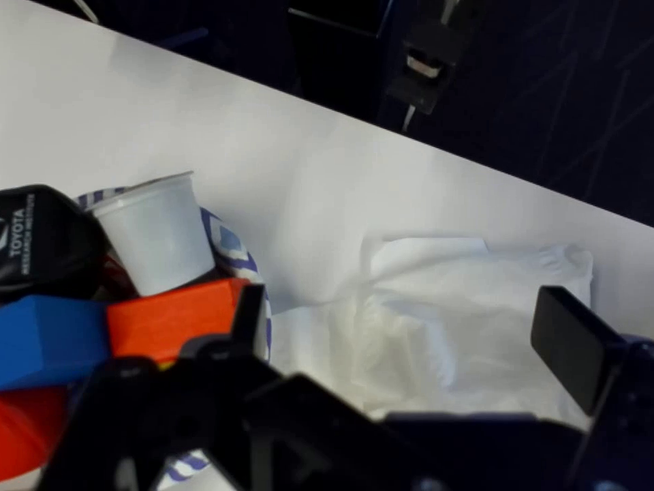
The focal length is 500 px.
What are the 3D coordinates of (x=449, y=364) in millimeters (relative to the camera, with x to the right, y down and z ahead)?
(55, 54, 229)

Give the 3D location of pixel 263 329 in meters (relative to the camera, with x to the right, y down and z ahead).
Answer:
(-0.019, 0.025, 0.146)

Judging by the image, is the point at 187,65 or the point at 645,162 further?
the point at 645,162

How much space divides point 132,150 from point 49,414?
0.491ft

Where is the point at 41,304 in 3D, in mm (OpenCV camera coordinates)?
(-113, 23, 193)

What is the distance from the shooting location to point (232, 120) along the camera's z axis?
28.8cm

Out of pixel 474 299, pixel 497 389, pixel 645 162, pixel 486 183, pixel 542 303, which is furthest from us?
pixel 645 162

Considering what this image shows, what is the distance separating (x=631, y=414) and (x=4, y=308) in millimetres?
207

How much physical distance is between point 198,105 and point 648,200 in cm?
107.2

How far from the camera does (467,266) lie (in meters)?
0.270

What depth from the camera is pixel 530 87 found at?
109.7 cm

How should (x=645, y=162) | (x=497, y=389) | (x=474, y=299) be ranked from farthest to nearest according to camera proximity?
(x=645, y=162) > (x=474, y=299) > (x=497, y=389)

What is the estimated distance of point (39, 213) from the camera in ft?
0.681

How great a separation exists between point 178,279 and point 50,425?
0.274 feet

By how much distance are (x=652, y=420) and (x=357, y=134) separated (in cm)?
22.1

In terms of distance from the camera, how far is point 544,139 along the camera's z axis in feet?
3.558

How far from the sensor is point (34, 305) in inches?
7.47

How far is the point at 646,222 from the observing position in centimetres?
106.0

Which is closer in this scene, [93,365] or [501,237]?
[93,365]

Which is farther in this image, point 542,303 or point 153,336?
point 153,336

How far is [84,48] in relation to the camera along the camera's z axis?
11.57 inches

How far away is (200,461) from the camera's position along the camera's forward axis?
23.2 cm

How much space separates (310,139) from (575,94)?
100.3 cm
